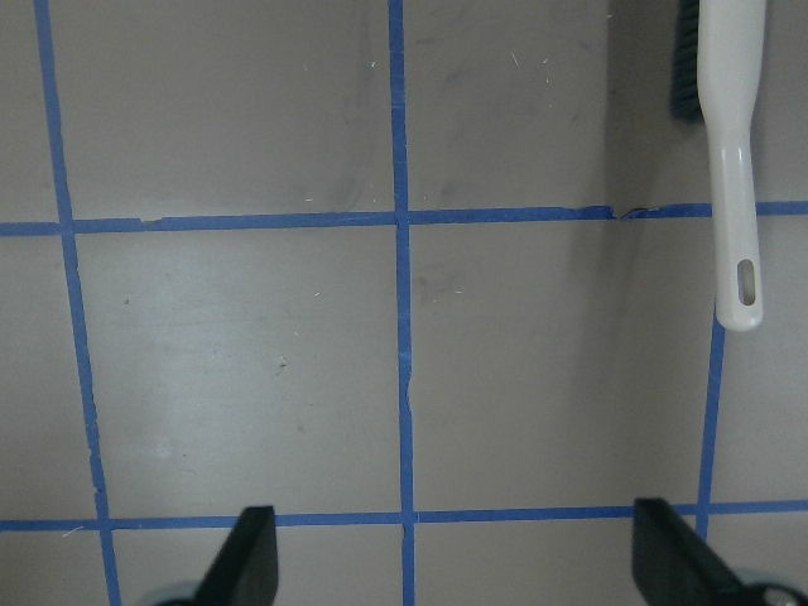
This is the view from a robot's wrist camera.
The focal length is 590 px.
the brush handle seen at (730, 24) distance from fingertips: 35 cm
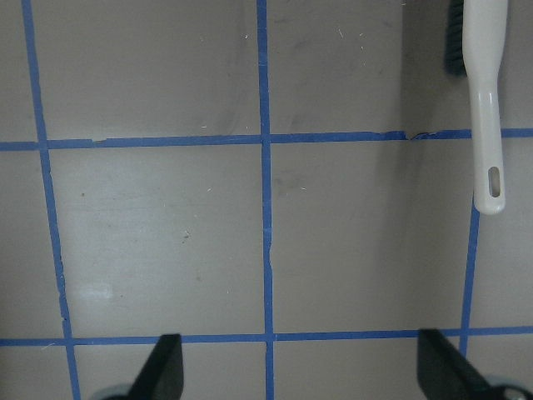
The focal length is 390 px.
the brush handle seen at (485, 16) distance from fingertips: 35 cm
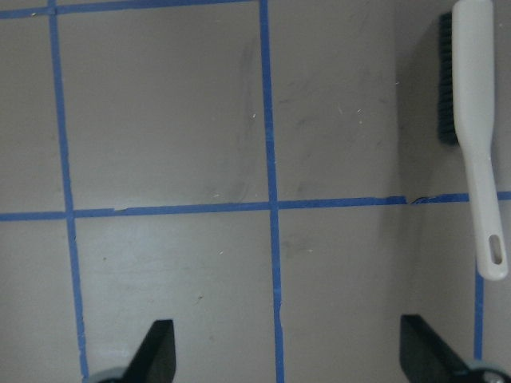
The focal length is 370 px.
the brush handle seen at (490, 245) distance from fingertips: 29 cm
